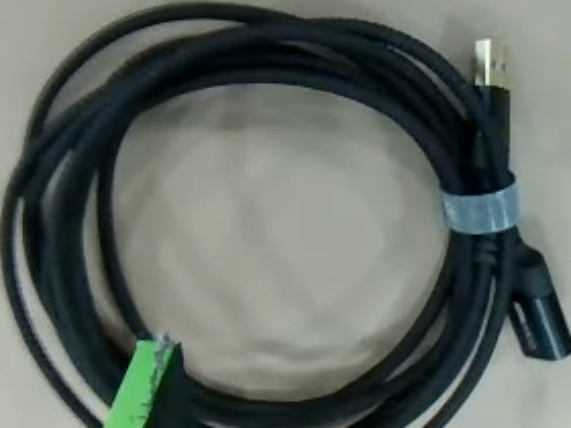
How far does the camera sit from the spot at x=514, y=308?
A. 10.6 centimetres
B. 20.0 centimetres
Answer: B
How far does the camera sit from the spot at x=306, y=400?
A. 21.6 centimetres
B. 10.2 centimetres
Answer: A
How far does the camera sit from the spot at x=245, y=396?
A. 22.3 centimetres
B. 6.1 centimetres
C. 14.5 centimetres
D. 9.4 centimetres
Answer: A
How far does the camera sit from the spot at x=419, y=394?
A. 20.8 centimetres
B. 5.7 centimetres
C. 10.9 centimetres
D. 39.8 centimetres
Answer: A
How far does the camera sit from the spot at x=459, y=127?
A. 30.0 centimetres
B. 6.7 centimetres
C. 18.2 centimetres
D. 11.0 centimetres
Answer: C
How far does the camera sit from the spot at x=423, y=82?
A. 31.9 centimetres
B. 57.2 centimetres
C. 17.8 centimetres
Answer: C
